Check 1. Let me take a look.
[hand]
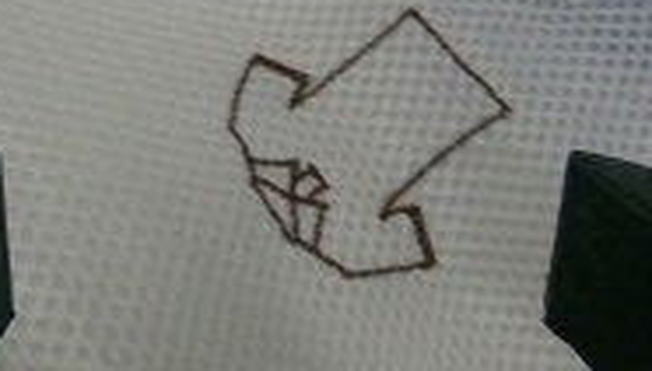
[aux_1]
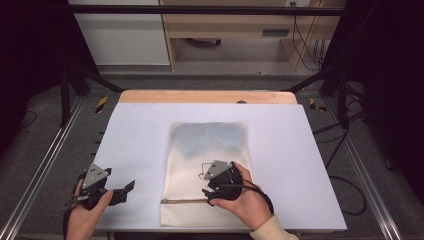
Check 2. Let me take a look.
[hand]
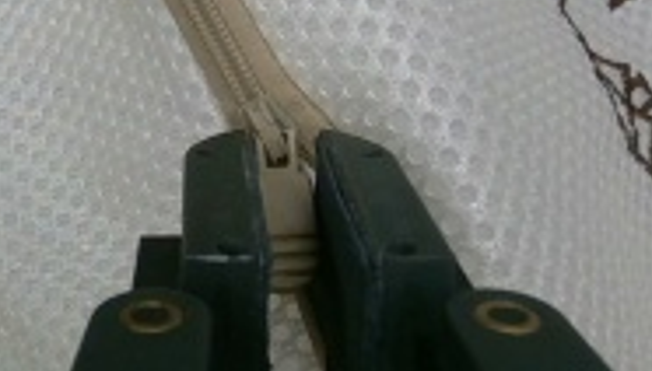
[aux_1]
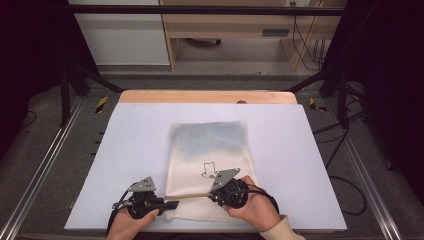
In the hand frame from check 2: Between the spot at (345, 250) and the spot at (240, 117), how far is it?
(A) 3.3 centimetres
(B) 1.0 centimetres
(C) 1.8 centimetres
A
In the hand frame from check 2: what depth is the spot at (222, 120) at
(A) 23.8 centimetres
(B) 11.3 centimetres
B
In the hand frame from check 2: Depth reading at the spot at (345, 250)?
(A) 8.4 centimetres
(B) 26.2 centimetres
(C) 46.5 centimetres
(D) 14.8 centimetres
A
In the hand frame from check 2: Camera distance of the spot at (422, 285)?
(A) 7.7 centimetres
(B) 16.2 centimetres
A
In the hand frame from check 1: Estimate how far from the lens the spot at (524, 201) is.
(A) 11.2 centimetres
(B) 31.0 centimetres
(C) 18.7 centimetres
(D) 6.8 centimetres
C
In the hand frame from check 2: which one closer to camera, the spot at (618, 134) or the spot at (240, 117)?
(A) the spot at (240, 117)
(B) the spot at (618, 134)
A
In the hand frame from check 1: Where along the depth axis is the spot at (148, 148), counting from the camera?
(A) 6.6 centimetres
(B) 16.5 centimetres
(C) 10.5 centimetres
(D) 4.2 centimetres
B
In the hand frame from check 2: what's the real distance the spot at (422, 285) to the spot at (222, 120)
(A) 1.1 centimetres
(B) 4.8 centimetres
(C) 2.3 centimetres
B
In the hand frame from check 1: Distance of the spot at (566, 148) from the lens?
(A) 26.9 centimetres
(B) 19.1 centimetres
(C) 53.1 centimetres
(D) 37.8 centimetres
B
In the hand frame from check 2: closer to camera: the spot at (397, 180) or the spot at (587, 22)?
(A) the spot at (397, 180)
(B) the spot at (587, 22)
A
